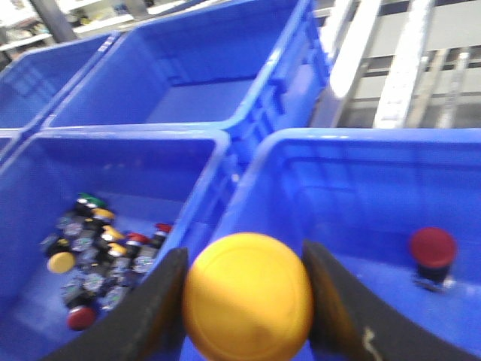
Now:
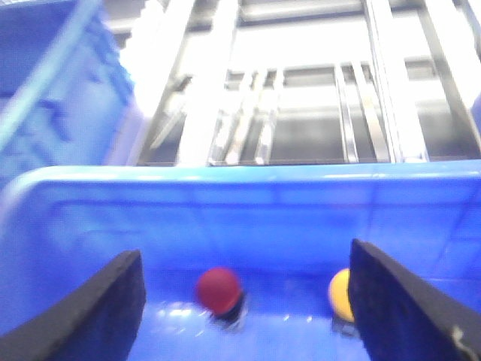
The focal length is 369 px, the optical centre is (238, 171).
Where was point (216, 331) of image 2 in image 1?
[417, 289]
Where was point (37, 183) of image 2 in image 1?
[280, 141]
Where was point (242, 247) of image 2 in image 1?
[454, 213]
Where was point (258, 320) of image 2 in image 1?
[464, 286]
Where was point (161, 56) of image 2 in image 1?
[354, 39]
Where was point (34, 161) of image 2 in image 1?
[261, 127]
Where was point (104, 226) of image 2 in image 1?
[322, 182]
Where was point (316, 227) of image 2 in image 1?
out of view
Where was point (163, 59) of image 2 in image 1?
[356, 42]
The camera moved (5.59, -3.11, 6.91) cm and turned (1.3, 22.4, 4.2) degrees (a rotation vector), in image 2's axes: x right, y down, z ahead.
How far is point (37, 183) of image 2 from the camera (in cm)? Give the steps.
Same point in image 1: (280, 141)
Lens distortion: small
Corrected for the turn = (280, 141) rotated by (-1.3, -22.4, -4.2) degrees = (131, 151)
Shift in x = 131 - 37 = 94 px
Pixels from centre = 131 - 238 = -107 px
Depth = (focal length * move right - pixels from centre * move ahead) / shift = (369 * 5.59 - (-107) * 6.91) / 94 = (2062.71 - (-739.37)) / 94 = 2802.08 / 94 = 29.8 cm
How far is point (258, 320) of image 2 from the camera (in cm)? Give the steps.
Same point in image 1: (464, 286)
Lens distortion: small
Corrected for the turn = (464, 286) rotated by (-1.3, -22.4, -4.2) degrees = (305, 269)
Shift in y = 269 - 320 = -51 px
Pixels from centre = 269 - 171 = 98 px
Depth = (focal length * move down - pixels from centre * move ahead) / shift = (369 * (-3.11) - 98 * 6.91) / (-51) = (-1147.59 - 677.18) / (-51) = -1824.77 / (-51) = 35.8 cm
